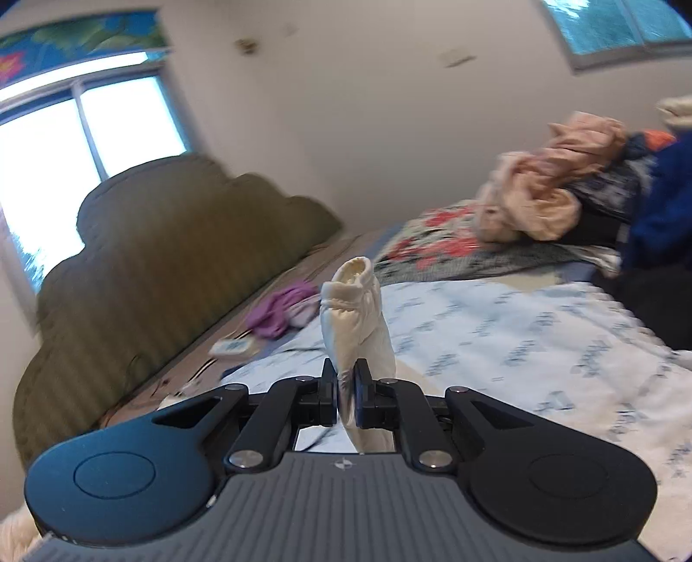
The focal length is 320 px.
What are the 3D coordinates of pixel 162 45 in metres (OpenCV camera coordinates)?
(-1.076, -1.463, 1.279)

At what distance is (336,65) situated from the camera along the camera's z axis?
1631mm

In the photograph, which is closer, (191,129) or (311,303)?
(311,303)

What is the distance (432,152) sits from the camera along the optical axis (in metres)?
1.65

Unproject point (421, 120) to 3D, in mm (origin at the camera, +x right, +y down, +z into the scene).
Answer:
(443, -943, 1591)

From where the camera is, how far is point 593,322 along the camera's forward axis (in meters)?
0.23

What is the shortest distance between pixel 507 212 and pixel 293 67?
188.6 cm

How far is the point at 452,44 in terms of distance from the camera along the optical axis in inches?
50.64

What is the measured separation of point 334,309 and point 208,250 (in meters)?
1.38

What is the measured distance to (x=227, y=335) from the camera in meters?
1.17

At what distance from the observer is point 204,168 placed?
139.9cm

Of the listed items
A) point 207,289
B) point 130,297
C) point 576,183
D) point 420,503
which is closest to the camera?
point 420,503

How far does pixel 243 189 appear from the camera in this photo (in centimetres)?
156.3

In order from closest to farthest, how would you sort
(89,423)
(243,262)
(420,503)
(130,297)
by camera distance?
1. (420,503)
2. (89,423)
3. (130,297)
4. (243,262)

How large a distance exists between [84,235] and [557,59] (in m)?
2.30

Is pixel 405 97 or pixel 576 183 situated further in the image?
pixel 405 97

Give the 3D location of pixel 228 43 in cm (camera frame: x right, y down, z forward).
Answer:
(-80.4, -172.9, 166.8)

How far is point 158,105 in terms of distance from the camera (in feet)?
4.32

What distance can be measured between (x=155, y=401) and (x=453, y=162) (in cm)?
177.2

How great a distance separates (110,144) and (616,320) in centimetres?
174.5

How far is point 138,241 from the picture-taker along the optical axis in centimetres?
109.7

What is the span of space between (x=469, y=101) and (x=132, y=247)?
1.76 metres

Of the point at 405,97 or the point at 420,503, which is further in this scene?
the point at 405,97
